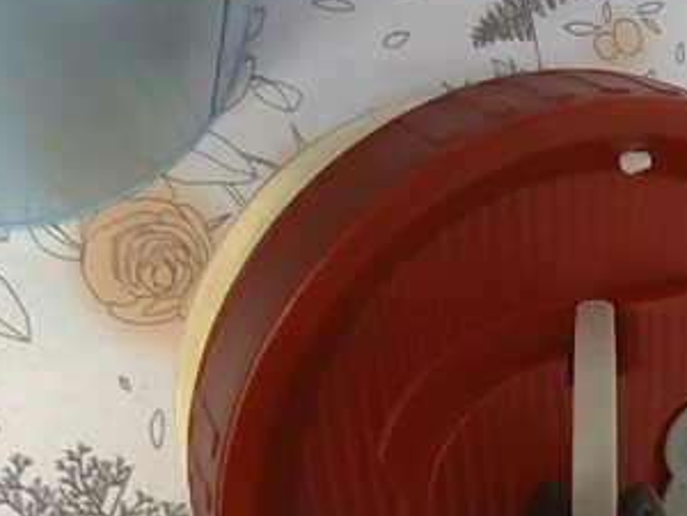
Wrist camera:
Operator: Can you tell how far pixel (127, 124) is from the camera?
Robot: I'd say 22.6 centimetres.
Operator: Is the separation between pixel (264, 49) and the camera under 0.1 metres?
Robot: No
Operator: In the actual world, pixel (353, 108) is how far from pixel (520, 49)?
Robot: Straight line: 4.3 centimetres.
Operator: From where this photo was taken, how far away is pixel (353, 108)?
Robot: The depth is 23.3 centimetres.
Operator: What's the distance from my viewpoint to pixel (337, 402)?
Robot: The depth is 13.0 centimetres.
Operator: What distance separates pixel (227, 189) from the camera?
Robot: 22.7 centimetres, roughly.
